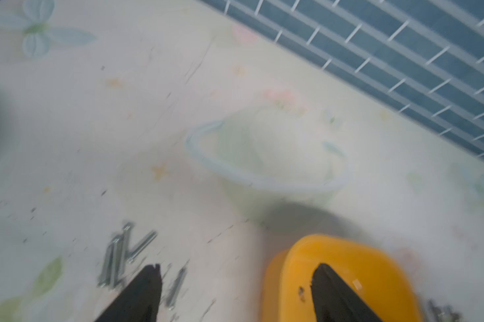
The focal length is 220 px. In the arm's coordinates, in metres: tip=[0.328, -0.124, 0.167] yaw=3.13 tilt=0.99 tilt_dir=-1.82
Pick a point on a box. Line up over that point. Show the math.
Box: at (354, 258)
Where the gripper would land: (182, 266)
Error right in the image ≈ 0.189 m
Error up in the image ≈ 0.007 m
Image right, in the arm's axes = (cos(yaw), sin(yaw)) = (cos(3.13), sin(3.13)) = (-1.000, 0.012)
Image up, in the arm's axes = (-sin(yaw), cos(yaw)) = (-0.012, -1.000)
Move = error right · image right + error up · image up = 0.189 · (-1.000, 0.012) + 0.007 · (-0.012, -1.000) = (-0.189, -0.005) m
Target = tip + move = (0.328, -0.124) + (-0.189, -0.005) = (0.139, -0.129) m
Length of the move = √((-0.189)² + (-0.005)²) = 0.189 m
Lined up already (within 0.02 m)? 0.189 ≥ 0.02, so no
